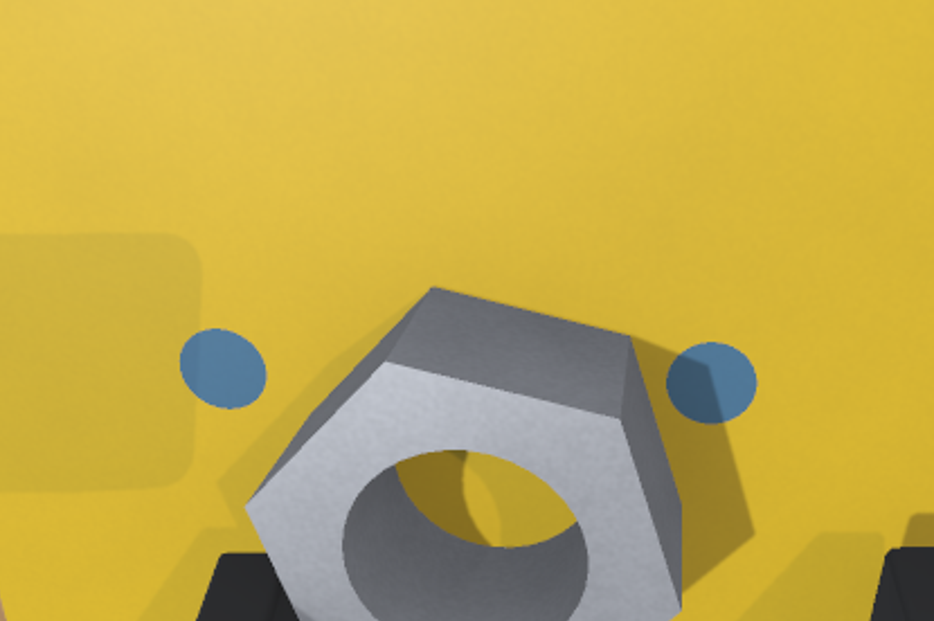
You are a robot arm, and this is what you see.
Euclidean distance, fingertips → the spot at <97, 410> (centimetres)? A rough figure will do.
6
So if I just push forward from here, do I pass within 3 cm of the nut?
yes
